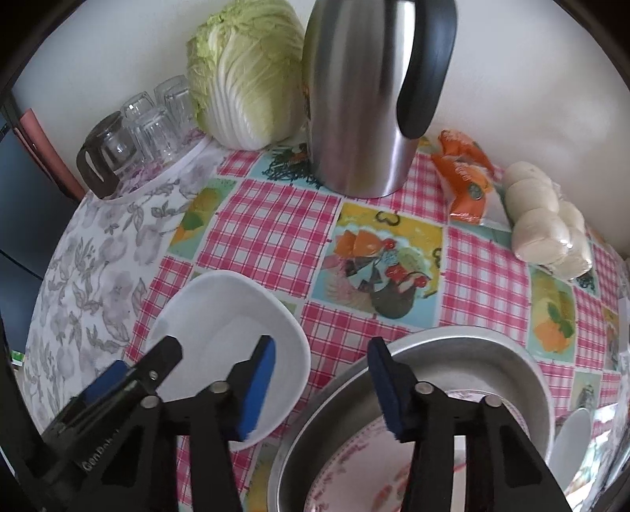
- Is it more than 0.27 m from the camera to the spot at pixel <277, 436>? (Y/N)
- N
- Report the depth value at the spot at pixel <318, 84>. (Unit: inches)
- 6.1 in
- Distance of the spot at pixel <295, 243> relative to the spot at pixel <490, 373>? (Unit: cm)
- 21.0 cm
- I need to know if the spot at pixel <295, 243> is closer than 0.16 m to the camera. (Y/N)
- N
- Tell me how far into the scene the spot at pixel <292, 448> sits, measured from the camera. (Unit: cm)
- 11.5 cm
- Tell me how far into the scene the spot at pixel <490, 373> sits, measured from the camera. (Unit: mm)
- 145 mm
